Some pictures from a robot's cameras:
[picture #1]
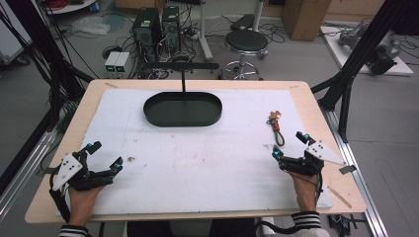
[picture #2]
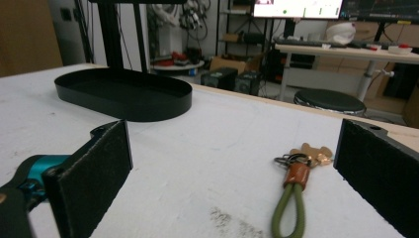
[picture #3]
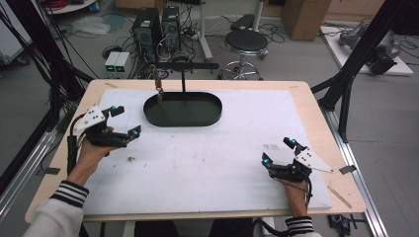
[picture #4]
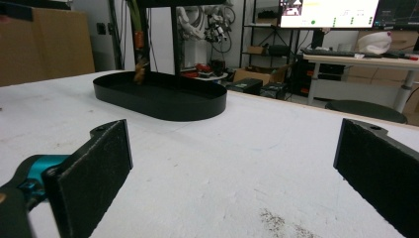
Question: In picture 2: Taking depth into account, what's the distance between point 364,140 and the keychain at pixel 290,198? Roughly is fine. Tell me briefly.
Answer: Looks like 148 millimetres.

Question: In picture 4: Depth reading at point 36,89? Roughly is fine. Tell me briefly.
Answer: Roughly 477 millimetres from the viewpoint.

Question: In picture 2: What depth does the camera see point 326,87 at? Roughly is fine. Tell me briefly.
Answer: Point 326,87 sits about 1749 millimetres away.

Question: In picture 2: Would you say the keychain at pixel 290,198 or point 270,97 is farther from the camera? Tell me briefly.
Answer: Point 270,97, by depth.

